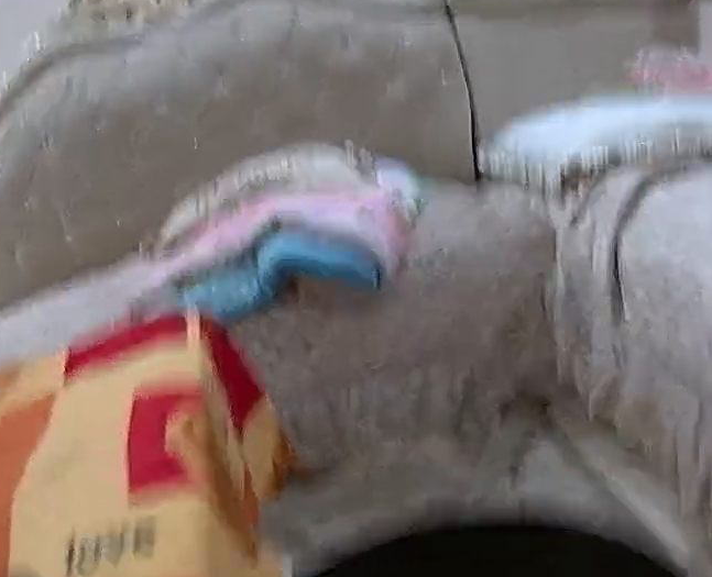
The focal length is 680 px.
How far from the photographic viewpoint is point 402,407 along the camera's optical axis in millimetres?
1217

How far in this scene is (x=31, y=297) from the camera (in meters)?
1.705

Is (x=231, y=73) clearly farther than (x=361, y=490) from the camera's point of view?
Yes

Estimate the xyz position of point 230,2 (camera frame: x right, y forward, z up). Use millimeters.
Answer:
(-366, 1709, 784)

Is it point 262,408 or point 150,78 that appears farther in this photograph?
point 150,78

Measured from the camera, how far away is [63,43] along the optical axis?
1.712 meters

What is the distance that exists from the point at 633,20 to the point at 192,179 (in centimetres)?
128.9

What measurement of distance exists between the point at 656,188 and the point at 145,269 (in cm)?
108.4

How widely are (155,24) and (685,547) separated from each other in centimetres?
178.1

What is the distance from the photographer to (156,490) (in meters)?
0.367

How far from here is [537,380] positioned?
4.113 ft

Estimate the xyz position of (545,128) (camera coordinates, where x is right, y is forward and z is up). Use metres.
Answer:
(0.430, 1.577, 0.404)

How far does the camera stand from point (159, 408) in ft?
1.572

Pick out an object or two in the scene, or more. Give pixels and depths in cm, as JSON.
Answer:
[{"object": "bin", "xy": [512, 575], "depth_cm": 29.5}]

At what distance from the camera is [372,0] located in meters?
1.767

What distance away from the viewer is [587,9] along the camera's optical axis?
5.882 feet

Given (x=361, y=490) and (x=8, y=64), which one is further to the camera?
(x=8, y=64)

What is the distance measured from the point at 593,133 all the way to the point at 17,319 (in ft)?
4.443
